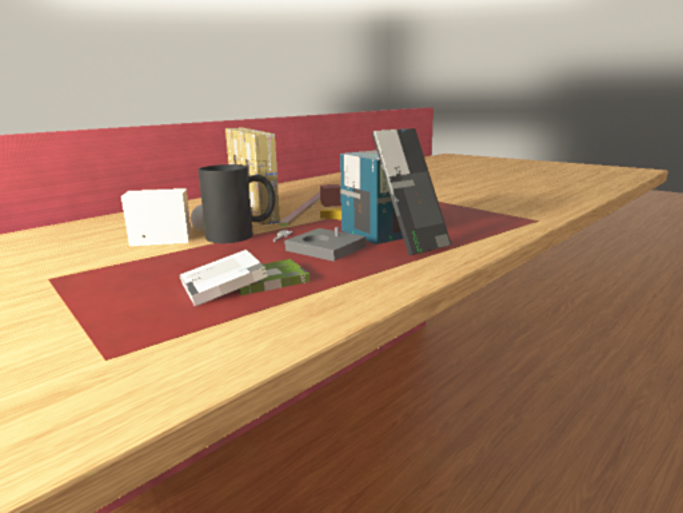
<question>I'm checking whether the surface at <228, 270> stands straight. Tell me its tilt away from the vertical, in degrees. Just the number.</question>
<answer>78</answer>
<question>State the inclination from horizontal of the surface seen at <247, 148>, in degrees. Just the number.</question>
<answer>90</answer>
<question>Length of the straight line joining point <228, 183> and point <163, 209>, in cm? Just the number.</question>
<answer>10.3</answer>
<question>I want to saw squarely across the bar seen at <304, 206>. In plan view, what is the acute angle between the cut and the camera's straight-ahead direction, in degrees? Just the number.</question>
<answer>78</answer>
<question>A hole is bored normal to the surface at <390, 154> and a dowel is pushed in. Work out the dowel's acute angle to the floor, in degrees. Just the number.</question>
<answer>28</answer>
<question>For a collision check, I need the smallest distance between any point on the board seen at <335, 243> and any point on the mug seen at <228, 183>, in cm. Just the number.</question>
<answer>7.4</answer>
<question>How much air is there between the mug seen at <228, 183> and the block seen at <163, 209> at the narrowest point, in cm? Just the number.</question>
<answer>2.3</answer>
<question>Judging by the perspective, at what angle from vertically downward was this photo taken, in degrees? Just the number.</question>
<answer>72</answer>
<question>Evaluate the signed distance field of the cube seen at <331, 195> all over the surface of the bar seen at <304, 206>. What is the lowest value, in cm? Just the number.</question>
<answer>1.0</answer>
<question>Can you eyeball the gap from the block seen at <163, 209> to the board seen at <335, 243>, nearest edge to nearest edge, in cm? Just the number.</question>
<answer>15.4</answer>
